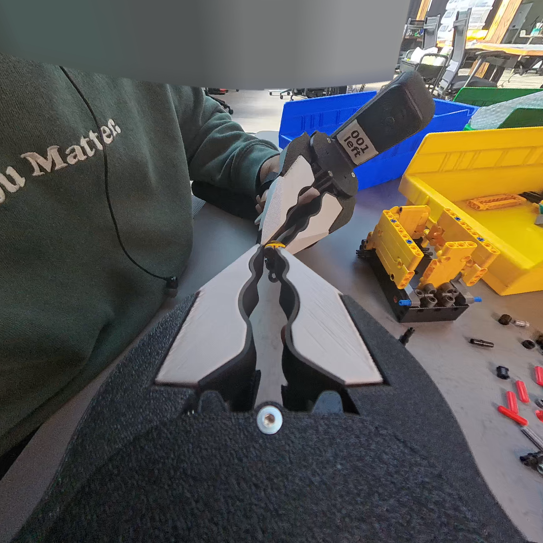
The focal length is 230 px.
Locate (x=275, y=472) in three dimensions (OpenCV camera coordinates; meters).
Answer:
(0.001, 0.038, 0.044)

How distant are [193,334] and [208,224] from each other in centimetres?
28.8

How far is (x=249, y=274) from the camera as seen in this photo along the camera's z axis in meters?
0.106

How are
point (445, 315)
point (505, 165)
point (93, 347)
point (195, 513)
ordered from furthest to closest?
point (505, 165) > point (445, 315) > point (93, 347) > point (195, 513)

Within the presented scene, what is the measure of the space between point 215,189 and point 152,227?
0.157 metres

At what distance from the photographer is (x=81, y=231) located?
182mm

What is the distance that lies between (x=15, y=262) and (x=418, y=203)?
1.357ft

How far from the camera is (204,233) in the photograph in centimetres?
32.7

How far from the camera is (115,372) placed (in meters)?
0.065

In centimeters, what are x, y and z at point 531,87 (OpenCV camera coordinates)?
(326.6, -231.1, 286.6)

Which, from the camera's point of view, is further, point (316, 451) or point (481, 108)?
point (481, 108)

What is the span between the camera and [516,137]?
0.326 meters

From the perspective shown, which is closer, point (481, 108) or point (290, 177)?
point (290, 177)

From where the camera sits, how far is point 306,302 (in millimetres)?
91

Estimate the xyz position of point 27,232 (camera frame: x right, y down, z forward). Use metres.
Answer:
(-0.158, -0.026, 0.150)

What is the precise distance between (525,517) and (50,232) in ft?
1.148

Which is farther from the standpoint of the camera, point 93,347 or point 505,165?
point 505,165

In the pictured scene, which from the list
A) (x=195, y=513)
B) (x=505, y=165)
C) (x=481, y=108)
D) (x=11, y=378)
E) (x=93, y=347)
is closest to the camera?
(x=195, y=513)

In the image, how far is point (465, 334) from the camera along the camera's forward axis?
217 mm

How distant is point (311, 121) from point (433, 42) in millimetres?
4370

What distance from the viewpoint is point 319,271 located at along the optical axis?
10.85 inches

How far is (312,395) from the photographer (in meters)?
0.073

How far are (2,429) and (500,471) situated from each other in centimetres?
32.4
